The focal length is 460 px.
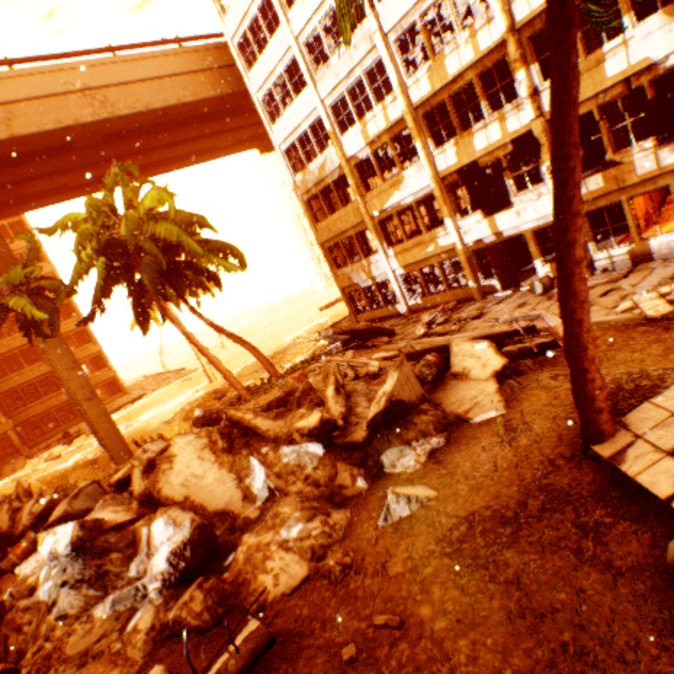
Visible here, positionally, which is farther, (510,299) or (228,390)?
(228,390)

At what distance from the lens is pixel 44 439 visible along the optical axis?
4132 cm

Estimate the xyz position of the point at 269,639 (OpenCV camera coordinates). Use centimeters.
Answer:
(-89, 401, 586)

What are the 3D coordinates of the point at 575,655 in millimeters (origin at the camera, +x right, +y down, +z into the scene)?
(2392, 3206, 4438)

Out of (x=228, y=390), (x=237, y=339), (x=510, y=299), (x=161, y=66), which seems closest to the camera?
(x=510, y=299)

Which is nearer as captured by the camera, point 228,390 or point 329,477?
point 329,477

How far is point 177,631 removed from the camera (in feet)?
22.6

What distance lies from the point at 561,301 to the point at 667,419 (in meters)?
2.24

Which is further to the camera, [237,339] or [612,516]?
[237,339]

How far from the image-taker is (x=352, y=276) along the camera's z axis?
28110mm

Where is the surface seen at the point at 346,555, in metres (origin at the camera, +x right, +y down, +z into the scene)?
(0.15, 3.46, 7.08)

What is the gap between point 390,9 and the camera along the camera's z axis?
62.6 ft

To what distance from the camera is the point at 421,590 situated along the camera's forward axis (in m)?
5.83

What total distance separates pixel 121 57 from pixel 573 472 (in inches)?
1199

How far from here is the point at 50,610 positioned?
7.84 m

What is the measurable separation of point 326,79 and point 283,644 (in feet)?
77.6

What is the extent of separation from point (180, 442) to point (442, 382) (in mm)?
6274

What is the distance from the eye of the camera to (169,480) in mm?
9836

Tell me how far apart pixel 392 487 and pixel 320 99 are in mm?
21583

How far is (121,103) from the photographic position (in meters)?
26.6

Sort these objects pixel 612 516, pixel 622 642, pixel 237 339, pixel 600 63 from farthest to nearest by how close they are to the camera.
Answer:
1. pixel 237 339
2. pixel 600 63
3. pixel 612 516
4. pixel 622 642

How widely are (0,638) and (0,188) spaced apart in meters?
28.6

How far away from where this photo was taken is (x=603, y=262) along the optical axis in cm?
1699
